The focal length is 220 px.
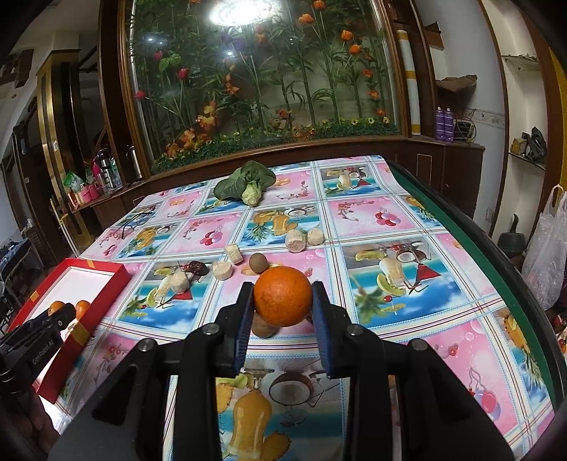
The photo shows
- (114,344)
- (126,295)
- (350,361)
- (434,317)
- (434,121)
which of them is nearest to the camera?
(350,361)

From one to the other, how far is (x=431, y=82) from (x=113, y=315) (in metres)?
1.734

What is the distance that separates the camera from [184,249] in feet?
1.111

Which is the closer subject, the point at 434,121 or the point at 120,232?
the point at 120,232

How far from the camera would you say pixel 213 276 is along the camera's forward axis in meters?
0.266

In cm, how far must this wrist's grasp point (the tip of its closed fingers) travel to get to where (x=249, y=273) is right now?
13.9

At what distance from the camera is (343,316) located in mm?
81

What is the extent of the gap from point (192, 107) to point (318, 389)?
1.508 meters

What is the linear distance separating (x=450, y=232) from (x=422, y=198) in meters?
0.129

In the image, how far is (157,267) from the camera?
0.304m

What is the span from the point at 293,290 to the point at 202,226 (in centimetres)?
34.7

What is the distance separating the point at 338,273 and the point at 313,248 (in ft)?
0.194

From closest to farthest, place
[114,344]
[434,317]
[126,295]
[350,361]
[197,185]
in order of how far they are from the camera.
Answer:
[350,361]
[434,317]
[114,344]
[126,295]
[197,185]

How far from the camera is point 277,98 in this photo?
1144mm

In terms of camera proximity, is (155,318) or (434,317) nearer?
(434,317)

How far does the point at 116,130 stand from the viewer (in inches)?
46.25

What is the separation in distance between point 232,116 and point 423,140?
1.193 metres

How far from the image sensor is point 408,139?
1.079 m

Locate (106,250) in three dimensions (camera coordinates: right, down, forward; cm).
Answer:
(-41.7, 3.9, 39.8)

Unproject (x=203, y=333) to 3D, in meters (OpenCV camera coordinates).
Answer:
(-0.028, 0.036, 0.069)

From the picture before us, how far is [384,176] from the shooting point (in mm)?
459

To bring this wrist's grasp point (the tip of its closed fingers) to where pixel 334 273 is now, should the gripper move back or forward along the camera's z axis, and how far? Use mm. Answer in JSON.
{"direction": "forward", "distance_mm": 108}

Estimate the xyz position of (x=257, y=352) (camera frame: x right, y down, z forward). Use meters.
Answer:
(-0.020, 0.102, 0.167)

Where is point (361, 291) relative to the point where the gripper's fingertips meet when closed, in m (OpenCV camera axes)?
(0.081, 0.022, 0.077)

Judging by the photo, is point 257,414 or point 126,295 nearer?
point 257,414

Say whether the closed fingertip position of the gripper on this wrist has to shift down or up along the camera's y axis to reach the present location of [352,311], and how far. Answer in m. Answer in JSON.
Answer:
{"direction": "down", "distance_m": 0.036}

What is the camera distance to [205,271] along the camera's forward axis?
0.271 meters
